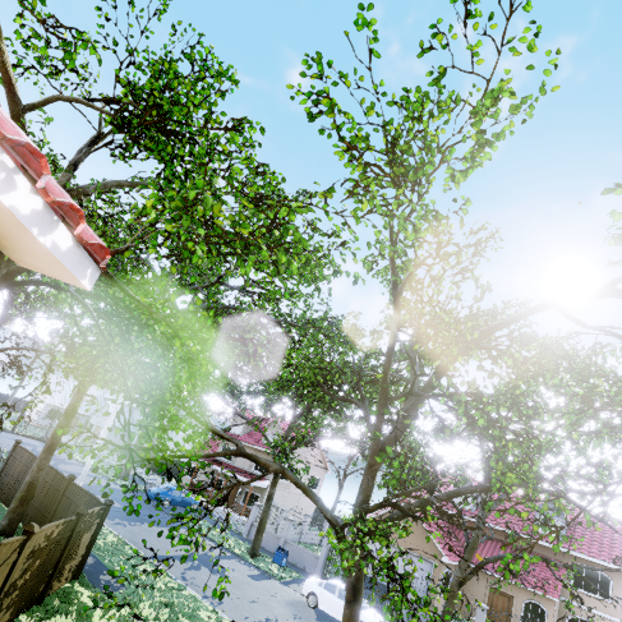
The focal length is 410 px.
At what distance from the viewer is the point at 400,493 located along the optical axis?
8.74 meters

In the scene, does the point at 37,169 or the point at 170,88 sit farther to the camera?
the point at 170,88

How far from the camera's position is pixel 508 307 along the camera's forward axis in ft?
21.6

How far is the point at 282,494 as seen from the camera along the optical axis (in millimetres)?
36877

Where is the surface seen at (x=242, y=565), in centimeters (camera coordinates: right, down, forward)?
(-385, 1439, 2232)

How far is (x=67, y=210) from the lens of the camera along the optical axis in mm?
3040

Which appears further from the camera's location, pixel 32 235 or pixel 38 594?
pixel 38 594

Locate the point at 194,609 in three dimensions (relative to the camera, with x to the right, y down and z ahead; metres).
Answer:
(-4.22, 10.96, 14.41)

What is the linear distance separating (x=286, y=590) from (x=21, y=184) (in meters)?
23.6

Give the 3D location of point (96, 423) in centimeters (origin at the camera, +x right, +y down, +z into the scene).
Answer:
(-2805, 1495, 5348)

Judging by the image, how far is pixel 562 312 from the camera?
28.2 feet

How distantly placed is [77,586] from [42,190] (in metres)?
15.9

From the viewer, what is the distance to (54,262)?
3070mm

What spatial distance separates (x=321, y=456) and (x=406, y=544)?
51.1 feet

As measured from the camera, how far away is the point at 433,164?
6.70m

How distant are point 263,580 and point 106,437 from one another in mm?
37547

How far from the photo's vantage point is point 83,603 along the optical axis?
12296 mm

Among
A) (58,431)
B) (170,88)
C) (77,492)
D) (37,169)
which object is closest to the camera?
(37,169)

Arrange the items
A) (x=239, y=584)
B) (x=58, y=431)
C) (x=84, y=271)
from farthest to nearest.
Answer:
1. (x=239, y=584)
2. (x=58, y=431)
3. (x=84, y=271)

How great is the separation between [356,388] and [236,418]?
101 ft

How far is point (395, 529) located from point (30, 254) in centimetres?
812

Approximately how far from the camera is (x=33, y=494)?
15.9m
